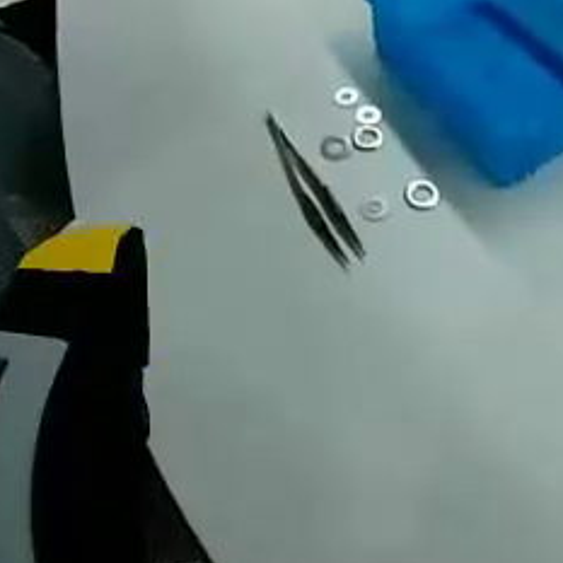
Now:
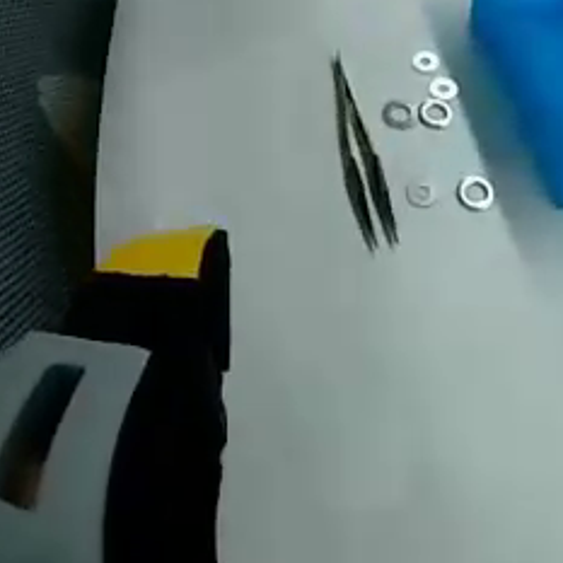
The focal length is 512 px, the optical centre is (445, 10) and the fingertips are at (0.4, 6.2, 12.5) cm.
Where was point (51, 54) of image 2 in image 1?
[19, 184]
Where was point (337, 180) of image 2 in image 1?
[297, 217]
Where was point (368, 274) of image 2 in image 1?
[342, 291]
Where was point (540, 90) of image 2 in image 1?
[452, 91]
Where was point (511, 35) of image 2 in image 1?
[415, 51]
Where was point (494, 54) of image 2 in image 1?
[403, 72]
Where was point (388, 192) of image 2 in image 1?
[344, 215]
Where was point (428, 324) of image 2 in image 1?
[412, 319]
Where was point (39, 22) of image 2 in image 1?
[0, 156]
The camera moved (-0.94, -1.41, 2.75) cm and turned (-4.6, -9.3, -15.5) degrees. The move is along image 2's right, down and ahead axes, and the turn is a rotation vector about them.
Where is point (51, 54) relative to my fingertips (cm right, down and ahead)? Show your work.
In image 1: (19, 184)
Lens distortion: too large to triangulate
Depth ≈ 23.3 cm
Right of the camera ≈ -22.9 cm
Down from the camera ≈ 2.6 cm
Offset = (right, down, depth) - fingertips = (-22.9, 2.6, 23.3) - (0.4, 6.2, 12.5) = (-23.3, -3.6, 10.8) cm
Would the fingertips close on that exact spot? no
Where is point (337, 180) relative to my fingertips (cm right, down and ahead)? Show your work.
In image 1: (297, 217)
Lens distortion: too large to triangulate
Depth ≈ 24.0 cm
Right of the camera ≈ -5.4 cm
Down from the camera ≈ 8.4 cm
Offset = (right, down, depth) - fingertips = (-5.4, 8.4, 24.0) - (0.4, 6.2, 12.5) = (-5.8, 2.2, 11.5) cm
Would the fingertips close on that exact spot? no
